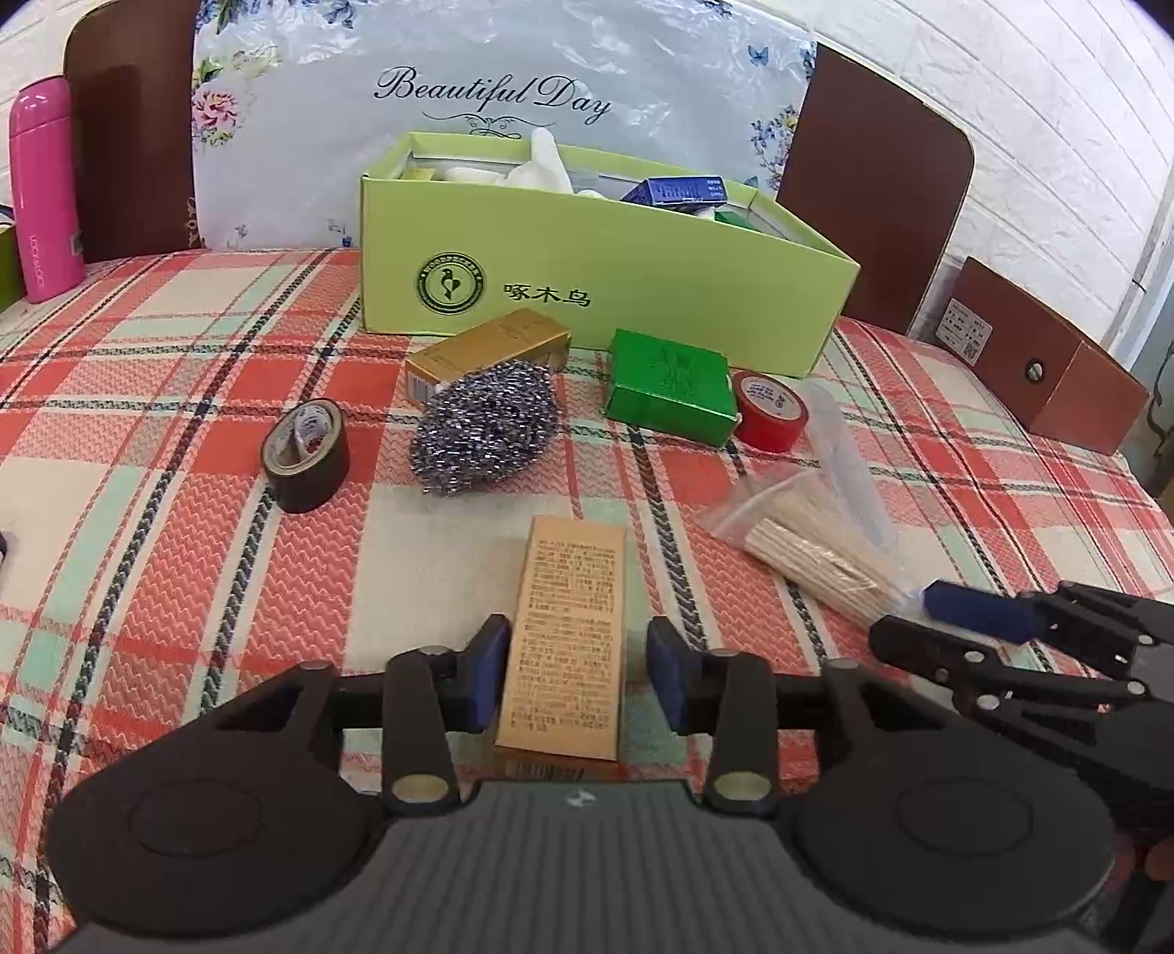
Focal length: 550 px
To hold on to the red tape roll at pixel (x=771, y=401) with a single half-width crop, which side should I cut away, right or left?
left
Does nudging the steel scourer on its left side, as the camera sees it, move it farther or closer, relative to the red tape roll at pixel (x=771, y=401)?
closer
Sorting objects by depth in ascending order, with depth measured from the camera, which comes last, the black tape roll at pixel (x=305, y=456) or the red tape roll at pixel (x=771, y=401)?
the red tape roll
